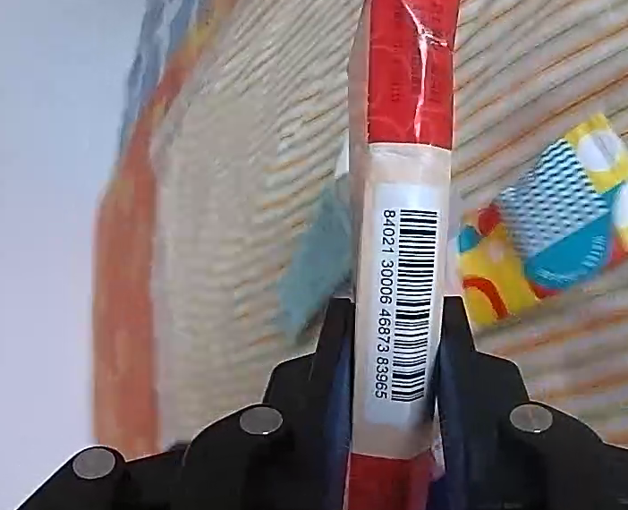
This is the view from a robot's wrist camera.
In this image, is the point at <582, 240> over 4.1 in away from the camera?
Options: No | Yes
Yes
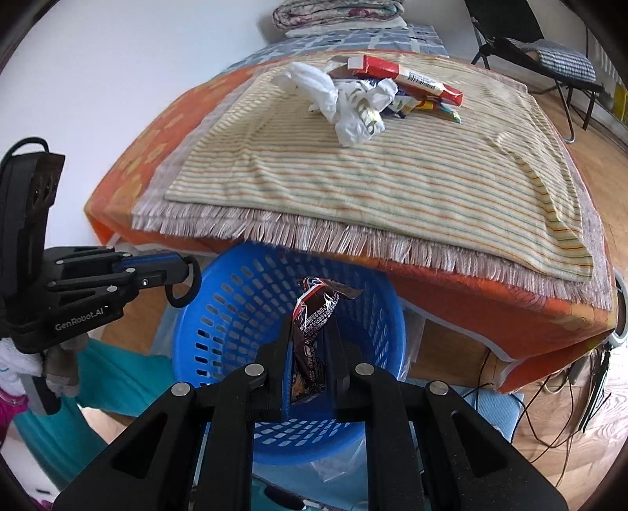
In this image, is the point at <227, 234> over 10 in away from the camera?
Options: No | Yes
No
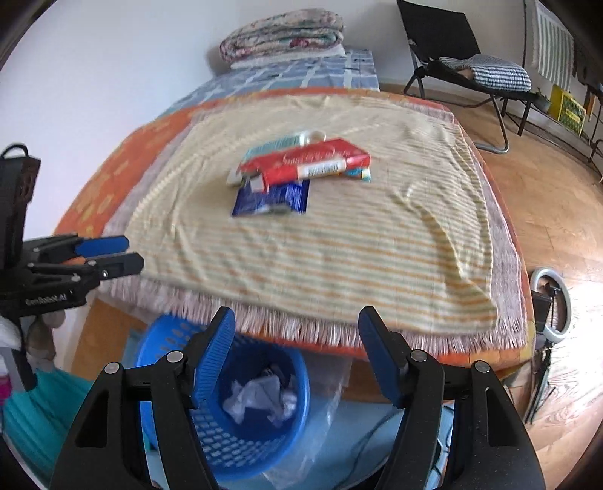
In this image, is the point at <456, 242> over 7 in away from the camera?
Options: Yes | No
Yes
